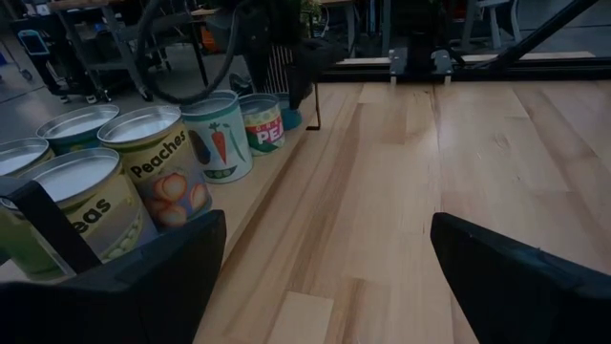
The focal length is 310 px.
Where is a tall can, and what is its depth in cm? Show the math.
Location: (260, 106)
Edges: (257, 94), (270, 152)
Apparent size = √((270 - 257)² + (152 - 94)²) = 59 px
Physical size ≈ 7.5 cm
Depth = focal length · physical size / apparent size = 310 · 7.5 / 59 = 39.4 cm
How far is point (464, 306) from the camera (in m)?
0.091
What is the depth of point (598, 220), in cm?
30.3
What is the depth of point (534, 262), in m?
0.069
